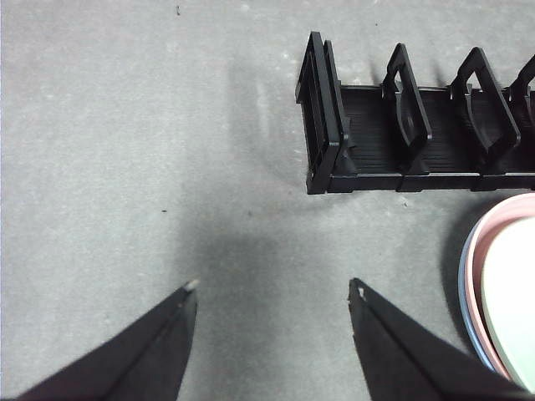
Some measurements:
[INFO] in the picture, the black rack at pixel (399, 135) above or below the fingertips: above
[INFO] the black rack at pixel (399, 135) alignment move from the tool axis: 11.9 cm to the right; 0.2 cm up
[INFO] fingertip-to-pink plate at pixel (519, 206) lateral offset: 21.5 cm to the right
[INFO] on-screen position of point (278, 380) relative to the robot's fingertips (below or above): below
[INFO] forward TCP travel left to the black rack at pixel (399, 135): 25.7 cm
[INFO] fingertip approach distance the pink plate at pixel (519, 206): 20.8 cm
